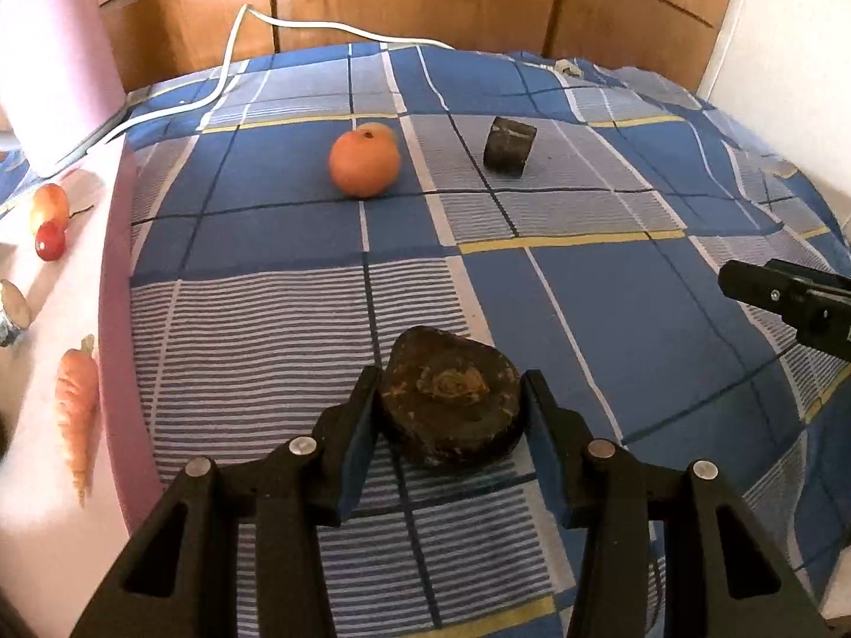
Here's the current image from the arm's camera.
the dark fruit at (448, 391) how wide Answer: 4.2 centimeters
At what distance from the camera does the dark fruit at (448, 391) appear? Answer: 9.7 centimeters
